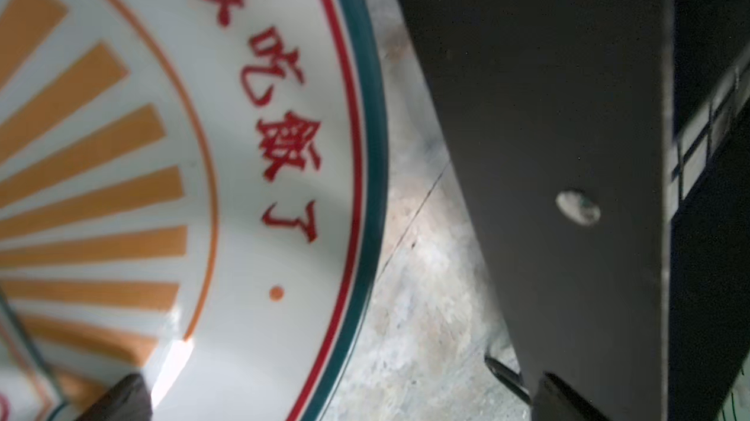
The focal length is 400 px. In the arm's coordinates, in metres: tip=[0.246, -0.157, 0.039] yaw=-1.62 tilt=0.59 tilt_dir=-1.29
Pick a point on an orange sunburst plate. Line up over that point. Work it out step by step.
Orange sunburst plate: pixel (88, 142)
Spot straight below the gripper: (281, 320)
Error right in the picture ≈ -0.041 m
Error up in the picture ≈ 0.056 m
Picture right, in the arm's axes = (cos(yaw), sin(yaw)) = (cos(-1.62), sin(-1.62)) = (-0.049, -0.999)
Picture up, in the arm's axes = (-sin(yaw), cos(yaw)) = (0.999, -0.049)
Move = error right * picture right + error up * picture up = -0.041 * (-0.049, -0.999) + 0.056 * (0.999, -0.049) = (0.058, 0.038) m
Goal = tip + move = (0.246, -0.157) + (0.058, 0.038) = (0.304, -0.119) m
Length of the move = sqrt(0.058^2 + 0.038^2) = 0.069 m
Lined up before moving (within 0.02 m)? 0.069 >= 0.02, so no
